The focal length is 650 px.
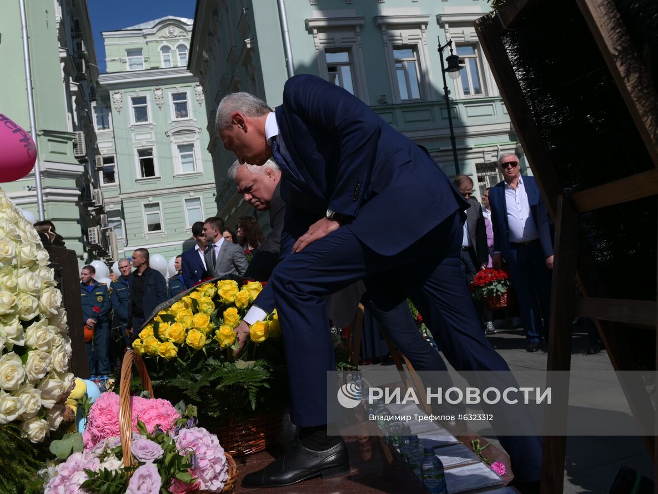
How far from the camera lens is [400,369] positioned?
3.54m

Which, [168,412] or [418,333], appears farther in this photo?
[418,333]

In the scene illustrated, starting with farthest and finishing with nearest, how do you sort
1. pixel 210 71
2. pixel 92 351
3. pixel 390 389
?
pixel 210 71 → pixel 92 351 → pixel 390 389

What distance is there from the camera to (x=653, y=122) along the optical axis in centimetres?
150

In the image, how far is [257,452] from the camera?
2976 mm

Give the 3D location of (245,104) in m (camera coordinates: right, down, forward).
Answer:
(-0.36, -0.61, 2.80)

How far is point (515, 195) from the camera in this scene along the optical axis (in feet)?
21.2

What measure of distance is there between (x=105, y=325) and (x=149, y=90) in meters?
37.1

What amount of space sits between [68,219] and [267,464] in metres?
17.0

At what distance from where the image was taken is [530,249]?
6498 millimetres

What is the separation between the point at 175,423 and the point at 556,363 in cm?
119

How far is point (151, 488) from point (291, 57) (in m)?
16.0

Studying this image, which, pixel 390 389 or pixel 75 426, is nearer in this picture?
pixel 75 426

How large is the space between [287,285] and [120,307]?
881cm

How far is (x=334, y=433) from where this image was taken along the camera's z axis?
258cm

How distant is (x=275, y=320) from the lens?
9.89 ft

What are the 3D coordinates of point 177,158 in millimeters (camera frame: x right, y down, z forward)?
(-10184, -5969, 43876)

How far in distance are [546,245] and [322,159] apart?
13.6 feet

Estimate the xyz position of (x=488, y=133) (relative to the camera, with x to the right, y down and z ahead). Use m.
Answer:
(5.20, -3.70, 21.36)

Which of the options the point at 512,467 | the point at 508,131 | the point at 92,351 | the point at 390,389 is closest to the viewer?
the point at 512,467

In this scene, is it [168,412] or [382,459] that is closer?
[168,412]

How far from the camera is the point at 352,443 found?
3030mm

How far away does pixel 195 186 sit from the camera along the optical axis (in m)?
43.5
